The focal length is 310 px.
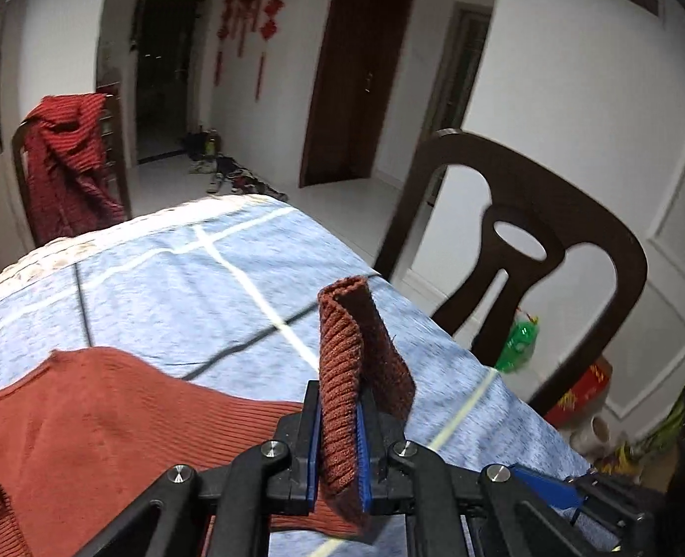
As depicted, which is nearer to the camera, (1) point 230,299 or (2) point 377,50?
(1) point 230,299

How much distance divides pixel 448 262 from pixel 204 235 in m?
1.308

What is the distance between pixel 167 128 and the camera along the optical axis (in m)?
2.845

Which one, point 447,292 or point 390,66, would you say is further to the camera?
point 390,66

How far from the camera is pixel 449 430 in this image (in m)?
0.204

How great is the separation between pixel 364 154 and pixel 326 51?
1.109 m

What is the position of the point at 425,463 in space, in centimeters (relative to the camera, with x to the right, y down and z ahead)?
(2.2, 4.8, 6.7)

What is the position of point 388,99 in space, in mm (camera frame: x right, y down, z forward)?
(418, -1642, 2426)

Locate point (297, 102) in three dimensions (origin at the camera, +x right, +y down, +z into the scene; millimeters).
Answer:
(-317, -1306, 1978)

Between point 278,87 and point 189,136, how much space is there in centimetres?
140.1

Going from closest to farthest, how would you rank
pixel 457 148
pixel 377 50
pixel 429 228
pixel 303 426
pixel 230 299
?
pixel 303 426 < pixel 230 299 < pixel 457 148 < pixel 429 228 < pixel 377 50

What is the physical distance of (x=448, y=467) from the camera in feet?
0.232

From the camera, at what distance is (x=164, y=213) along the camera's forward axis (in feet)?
1.234

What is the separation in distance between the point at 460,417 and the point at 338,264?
0.639 ft

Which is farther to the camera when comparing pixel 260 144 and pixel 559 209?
pixel 260 144

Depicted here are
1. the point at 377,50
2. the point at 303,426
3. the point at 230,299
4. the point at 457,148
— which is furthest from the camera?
the point at 377,50

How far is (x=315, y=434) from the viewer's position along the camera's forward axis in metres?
0.082

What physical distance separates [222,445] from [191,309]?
131mm

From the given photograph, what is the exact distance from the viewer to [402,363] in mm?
138

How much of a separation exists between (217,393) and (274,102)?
7.747 feet

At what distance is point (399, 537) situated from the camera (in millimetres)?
137

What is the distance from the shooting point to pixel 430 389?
0.751 feet

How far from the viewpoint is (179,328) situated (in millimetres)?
230
